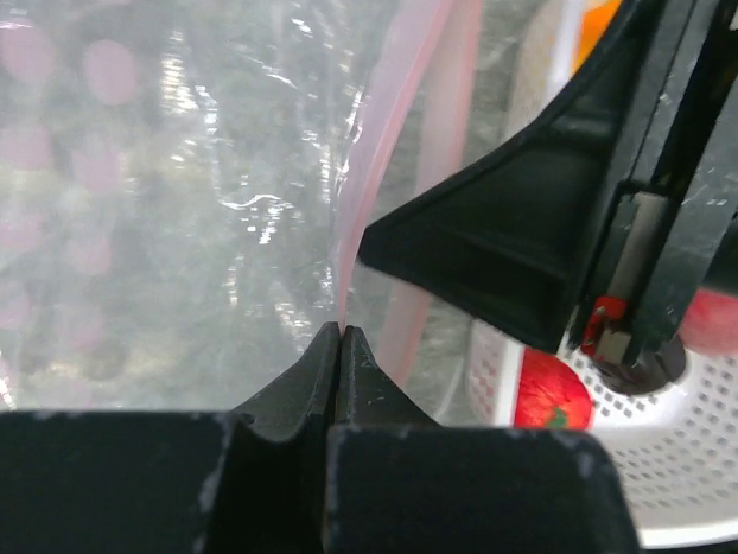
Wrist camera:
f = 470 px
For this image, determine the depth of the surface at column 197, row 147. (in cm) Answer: 26.2
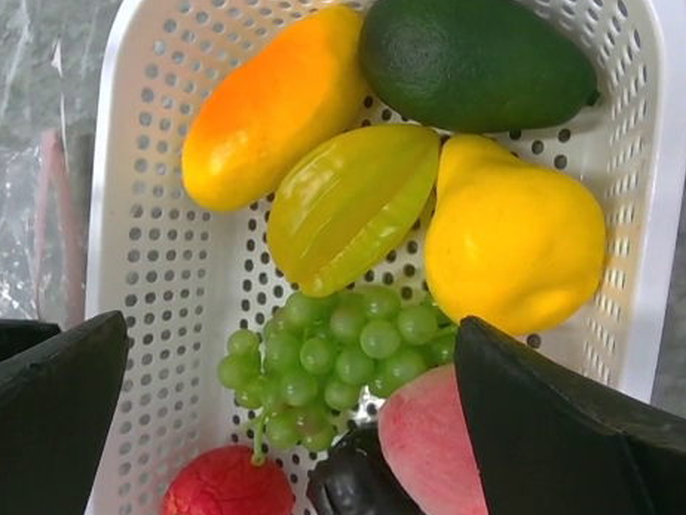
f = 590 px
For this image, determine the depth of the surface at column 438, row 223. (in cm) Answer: 23.4
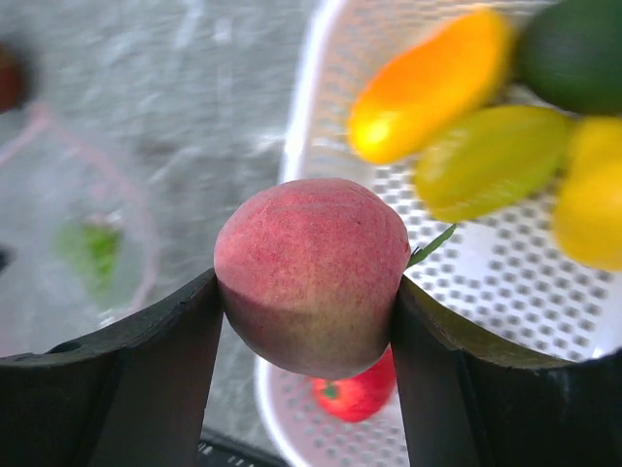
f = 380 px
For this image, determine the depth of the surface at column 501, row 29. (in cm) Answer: 22.1
